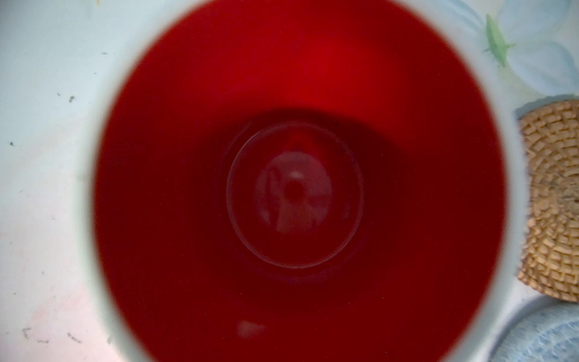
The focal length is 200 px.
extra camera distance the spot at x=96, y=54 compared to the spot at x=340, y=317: 6 centimetres
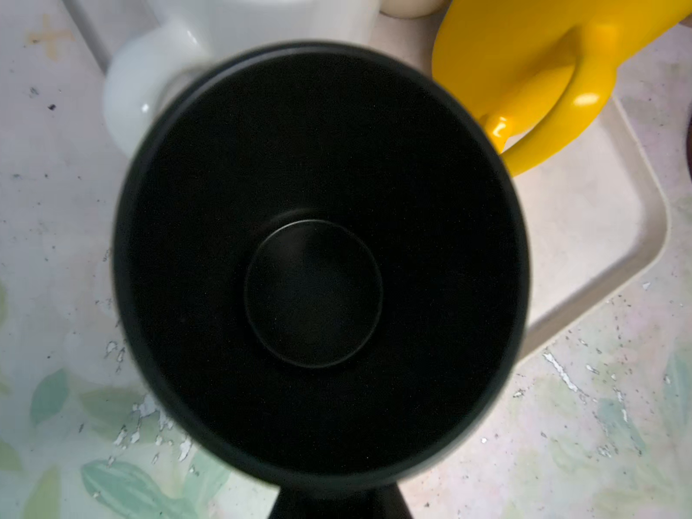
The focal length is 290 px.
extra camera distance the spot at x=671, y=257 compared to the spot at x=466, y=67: 6 centimetres
